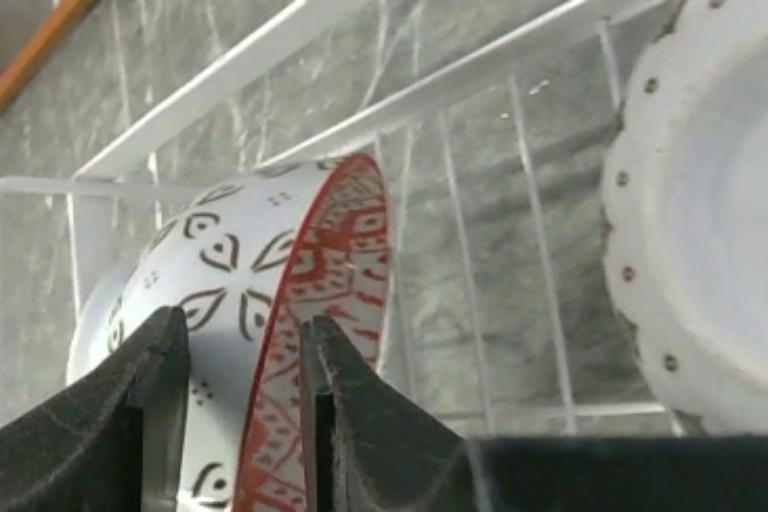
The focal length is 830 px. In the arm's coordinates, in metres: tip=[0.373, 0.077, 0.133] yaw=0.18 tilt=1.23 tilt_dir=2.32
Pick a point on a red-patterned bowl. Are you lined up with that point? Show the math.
Red-patterned bowl: at (278, 246)
Going straight down, the gripper lands at: (266, 322)
Error right in the picture ≈ -0.009 m
Error up in the picture ≈ 0.014 m
Picture right, in the arm's axes = (cos(yaw), sin(yaw)) = (cos(0.18), sin(0.18)) = (0.984, 0.179)
Picture up, in the arm's axes = (-sin(yaw), cos(yaw)) = (-0.179, 0.984)
Move = error right · picture right + error up · picture up = -0.009 · (0.984, 0.179) + 0.014 · (-0.179, 0.984) = (-0.011, 0.012) m
Target = tip + move = (0.373, 0.077) + (-0.011, 0.012) = (0.362, 0.089) m
Length of the move = √((-0.011)² + 0.012²) = 0.016 m
Lined up (within 0.02 m)? 0.016 < 0.02, so yes
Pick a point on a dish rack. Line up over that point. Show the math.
Dish rack: at (116, 194)
Going straight down, the gripper lands at: (266, 322)
Error right in the picture ≈ -0.132 m
Error up in the picture ≈ 0.032 m
Picture right, in the arm's axes = (cos(yaw), sin(yaw)) = (cos(0.18), sin(0.18)) = (0.984, 0.179)
Picture up, in the arm's axes = (-sin(yaw), cos(yaw)) = (-0.179, 0.984)
Move = error right · picture right + error up · picture up = -0.132 · (0.984, 0.179) + 0.032 · (-0.179, 0.984) = (-0.136, 0.008) m
Target = tip + move = (0.373, 0.077) + (-0.136, 0.008) = (0.237, 0.085) m
Length of the move = √((-0.136)² + 0.008²) = 0.136 m
Lined up before the move (within 0.02 m)? 0.136 ≥ 0.02, so no
